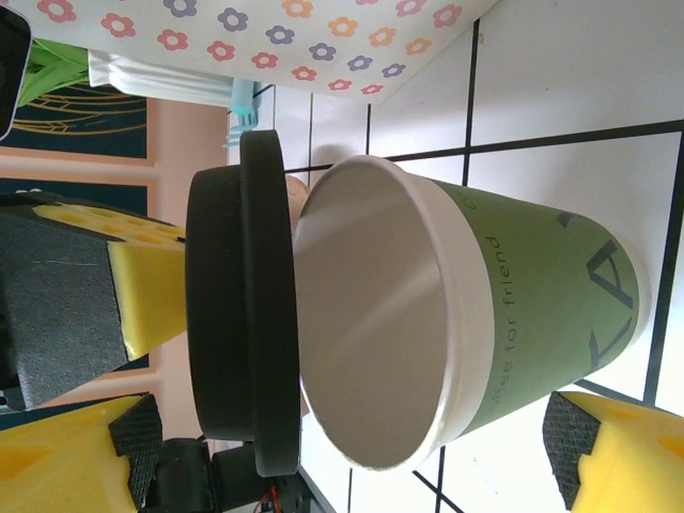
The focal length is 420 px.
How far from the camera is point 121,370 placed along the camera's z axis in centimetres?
69.5

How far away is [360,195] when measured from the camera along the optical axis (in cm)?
13.4

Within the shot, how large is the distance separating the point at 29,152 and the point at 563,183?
0.70 m

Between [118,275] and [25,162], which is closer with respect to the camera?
[118,275]

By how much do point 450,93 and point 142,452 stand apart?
223 millimetres

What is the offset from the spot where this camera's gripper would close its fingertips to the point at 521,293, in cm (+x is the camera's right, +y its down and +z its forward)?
(4.1, -2.7, 0.7)

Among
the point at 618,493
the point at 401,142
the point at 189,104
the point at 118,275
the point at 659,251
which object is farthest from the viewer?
the point at 189,104

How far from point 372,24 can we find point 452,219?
15.5 cm

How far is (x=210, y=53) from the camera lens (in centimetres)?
22.0

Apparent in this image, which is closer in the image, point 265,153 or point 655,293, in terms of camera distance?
point 265,153

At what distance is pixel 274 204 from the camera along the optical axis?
0.08 meters

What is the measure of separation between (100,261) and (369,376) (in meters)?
0.09

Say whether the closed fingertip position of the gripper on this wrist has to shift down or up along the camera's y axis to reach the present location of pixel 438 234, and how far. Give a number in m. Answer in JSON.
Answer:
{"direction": "up", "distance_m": 0.040}

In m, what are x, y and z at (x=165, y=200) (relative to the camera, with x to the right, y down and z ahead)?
(-0.291, -0.100, 0.692)

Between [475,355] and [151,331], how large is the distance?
91mm

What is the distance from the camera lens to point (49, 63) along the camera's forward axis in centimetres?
48.2

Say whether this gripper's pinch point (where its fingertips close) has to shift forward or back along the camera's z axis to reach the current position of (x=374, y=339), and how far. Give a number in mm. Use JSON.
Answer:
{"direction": "forward", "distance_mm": 65}

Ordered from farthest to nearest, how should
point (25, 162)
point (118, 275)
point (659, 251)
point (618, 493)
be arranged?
point (25, 162) → point (659, 251) → point (118, 275) → point (618, 493)

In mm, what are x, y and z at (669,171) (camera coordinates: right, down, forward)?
(113, -31, 144)

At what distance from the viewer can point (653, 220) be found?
0.488 ft

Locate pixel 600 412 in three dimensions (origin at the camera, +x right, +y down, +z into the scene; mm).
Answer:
(48, 28, 77)

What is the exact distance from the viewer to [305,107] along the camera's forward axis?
401 millimetres

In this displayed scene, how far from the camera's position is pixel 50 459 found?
2.55 inches

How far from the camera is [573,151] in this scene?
174mm

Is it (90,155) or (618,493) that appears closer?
(618,493)

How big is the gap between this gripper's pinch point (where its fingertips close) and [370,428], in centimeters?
4.6

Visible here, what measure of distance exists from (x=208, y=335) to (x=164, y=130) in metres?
0.69
